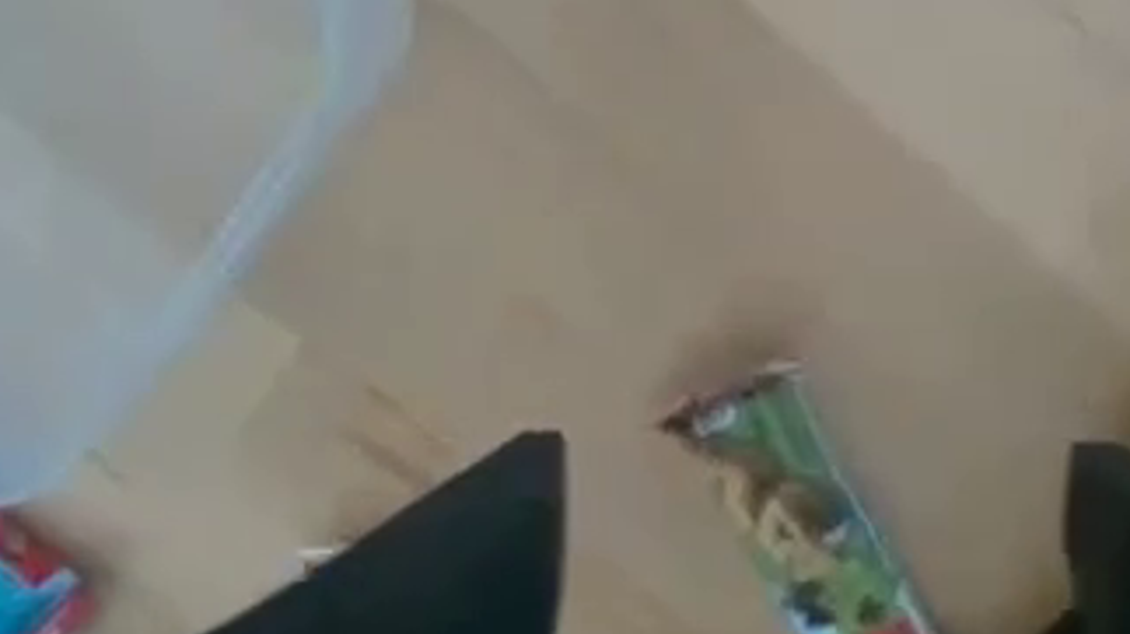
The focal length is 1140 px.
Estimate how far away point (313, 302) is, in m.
0.294
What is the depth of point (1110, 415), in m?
0.290
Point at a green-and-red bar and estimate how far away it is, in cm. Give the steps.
Pixel: (823, 558)
Edges: (773, 600), (885, 534)
Span in the image = sqrt((885 - 773)^2 + (600 - 534)^2) = 130 px
Physical span: about 3.5 cm
Distance = focal length * physical span / span in the image = 1140 * 3.5 / 130 = 30.7 cm
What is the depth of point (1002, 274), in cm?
28.1
